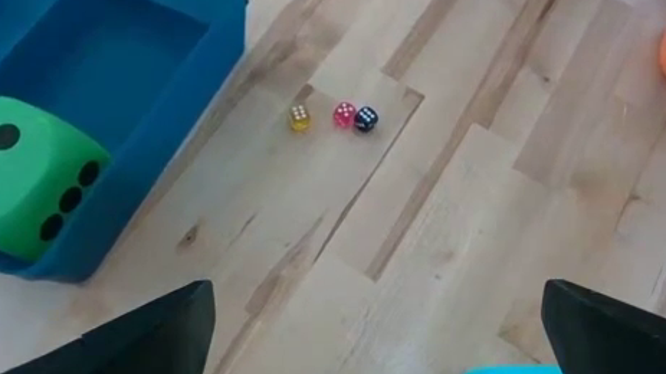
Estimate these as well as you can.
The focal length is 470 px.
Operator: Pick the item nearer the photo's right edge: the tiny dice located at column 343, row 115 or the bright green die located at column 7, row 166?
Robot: the tiny dice
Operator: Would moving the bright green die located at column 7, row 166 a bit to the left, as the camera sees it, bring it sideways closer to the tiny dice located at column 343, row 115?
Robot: no
